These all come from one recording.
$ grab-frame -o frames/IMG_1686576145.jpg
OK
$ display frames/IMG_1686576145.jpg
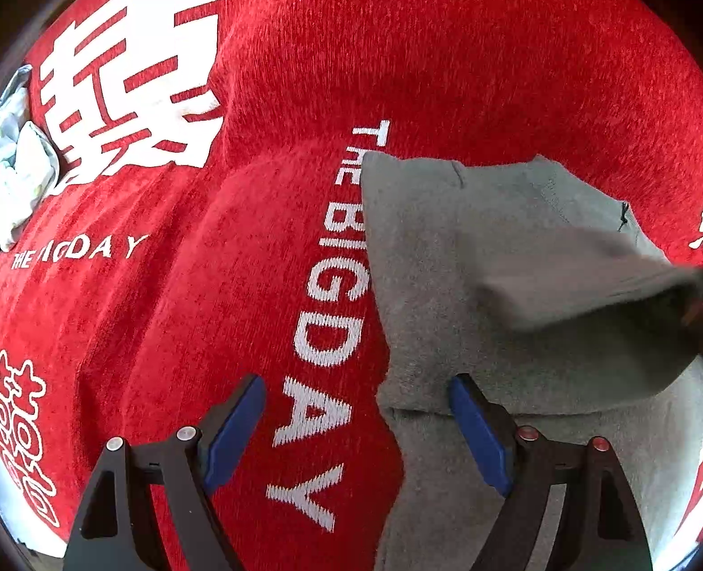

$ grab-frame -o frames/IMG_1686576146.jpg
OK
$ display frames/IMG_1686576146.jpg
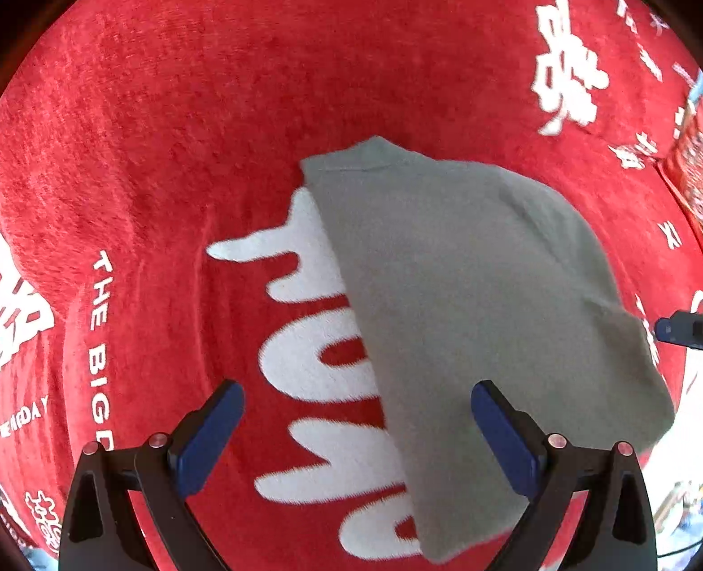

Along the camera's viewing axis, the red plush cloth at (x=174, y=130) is 15.8cm out.
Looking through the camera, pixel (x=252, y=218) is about 23.2cm away.
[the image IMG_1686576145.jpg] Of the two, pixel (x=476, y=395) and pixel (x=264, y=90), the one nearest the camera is pixel (x=476, y=395).
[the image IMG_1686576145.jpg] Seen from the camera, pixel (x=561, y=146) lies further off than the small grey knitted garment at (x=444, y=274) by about 4.9cm.
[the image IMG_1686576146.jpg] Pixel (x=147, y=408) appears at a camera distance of 17.1cm.
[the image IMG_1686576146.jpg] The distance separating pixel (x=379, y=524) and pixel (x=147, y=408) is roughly 20.6cm.
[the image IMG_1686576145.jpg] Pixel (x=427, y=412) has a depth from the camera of 11.5cm.
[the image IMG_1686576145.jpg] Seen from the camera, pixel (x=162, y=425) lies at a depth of 12.7cm.
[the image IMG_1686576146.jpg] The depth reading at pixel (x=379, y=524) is 13.5cm.
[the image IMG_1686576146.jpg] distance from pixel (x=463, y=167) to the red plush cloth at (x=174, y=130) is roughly 25.1cm
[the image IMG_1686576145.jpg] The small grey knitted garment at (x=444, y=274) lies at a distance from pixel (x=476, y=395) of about 7.1cm.
